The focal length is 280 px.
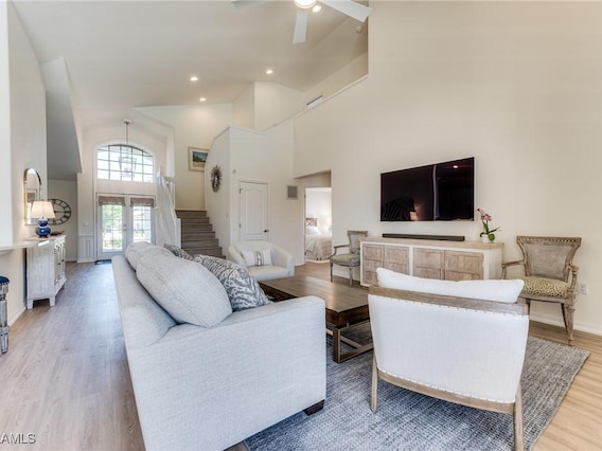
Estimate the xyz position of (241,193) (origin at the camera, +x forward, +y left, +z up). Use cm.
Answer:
(644, 138, 74)

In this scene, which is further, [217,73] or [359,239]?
[217,73]

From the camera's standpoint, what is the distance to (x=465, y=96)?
12.5 ft

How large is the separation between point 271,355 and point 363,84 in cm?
517

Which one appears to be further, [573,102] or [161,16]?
[161,16]

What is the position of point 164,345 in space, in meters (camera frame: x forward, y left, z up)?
(1.13, 0.55, -0.48)

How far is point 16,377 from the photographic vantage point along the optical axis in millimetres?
2027

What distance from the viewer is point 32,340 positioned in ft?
8.73

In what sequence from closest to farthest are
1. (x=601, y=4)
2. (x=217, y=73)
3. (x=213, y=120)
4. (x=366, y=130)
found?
(x=601, y=4) < (x=366, y=130) < (x=217, y=73) < (x=213, y=120)

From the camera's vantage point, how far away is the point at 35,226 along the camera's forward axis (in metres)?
4.30

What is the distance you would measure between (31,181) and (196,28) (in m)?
3.40

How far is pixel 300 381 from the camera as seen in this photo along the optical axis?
1.51 m

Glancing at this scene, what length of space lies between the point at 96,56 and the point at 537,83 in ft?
20.8

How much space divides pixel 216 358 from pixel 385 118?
471 centimetres

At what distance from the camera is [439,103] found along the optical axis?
4102mm

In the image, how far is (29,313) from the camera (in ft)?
11.2

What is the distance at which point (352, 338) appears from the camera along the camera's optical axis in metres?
2.68

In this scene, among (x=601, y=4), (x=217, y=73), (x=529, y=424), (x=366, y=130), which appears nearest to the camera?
(x=529, y=424)

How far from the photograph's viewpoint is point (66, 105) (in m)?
5.30

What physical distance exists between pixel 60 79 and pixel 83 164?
3439 millimetres

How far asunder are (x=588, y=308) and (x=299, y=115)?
6033 mm

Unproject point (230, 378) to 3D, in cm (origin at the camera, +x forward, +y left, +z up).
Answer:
(128, 32, -70)

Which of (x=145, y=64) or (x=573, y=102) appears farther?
(x=145, y=64)
